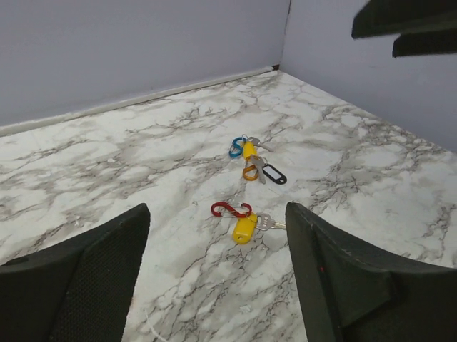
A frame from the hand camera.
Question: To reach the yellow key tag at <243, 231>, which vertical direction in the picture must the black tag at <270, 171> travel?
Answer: down

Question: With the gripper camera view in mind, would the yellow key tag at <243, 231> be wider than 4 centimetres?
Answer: nope

